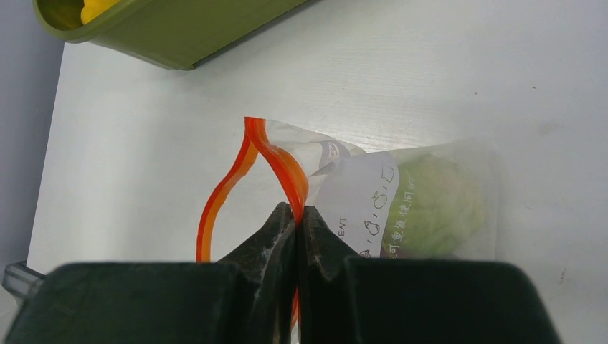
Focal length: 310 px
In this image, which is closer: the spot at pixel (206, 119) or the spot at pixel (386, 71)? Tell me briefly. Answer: The spot at pixel (386, 71) is closest.
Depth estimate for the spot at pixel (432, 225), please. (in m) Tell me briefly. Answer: 0.317m or so.
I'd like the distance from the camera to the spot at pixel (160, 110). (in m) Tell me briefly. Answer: Estimated at 0.485m.
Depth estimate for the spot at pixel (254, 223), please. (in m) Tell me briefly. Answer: It's 0.411m away.
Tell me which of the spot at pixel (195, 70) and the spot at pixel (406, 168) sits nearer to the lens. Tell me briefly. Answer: The spot at pixel (406, 168) is closer.
